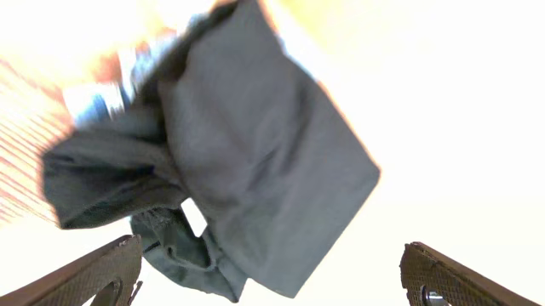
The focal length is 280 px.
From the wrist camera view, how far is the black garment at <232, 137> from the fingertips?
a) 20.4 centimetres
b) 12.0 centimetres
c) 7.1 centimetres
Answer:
b)
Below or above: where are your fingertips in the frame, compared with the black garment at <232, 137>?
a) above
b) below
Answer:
b)
